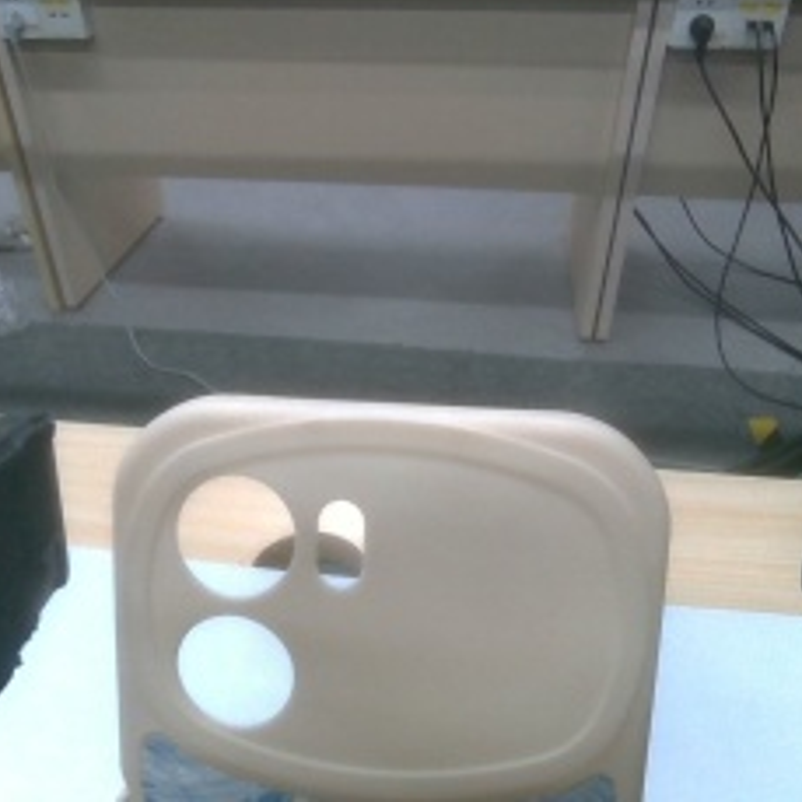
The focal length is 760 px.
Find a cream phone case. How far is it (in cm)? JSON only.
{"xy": [390, 593], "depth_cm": 10.9}
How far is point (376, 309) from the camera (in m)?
1.754
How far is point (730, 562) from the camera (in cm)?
29.4
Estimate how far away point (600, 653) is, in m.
0.107
